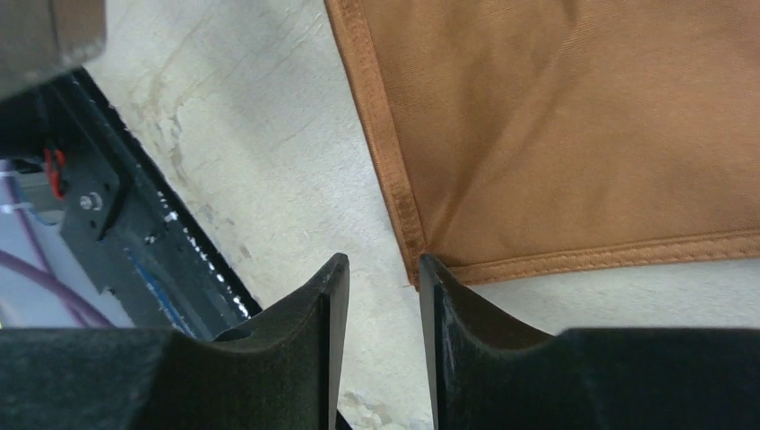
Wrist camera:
can u tell if the cloth located at x=560, y=114 is left or right of gripper
Answer: Right.
In gripper-forward terms, how far away is the cloth located at x=560, y=114 from the tips?
Answer: About 2.8 cm.
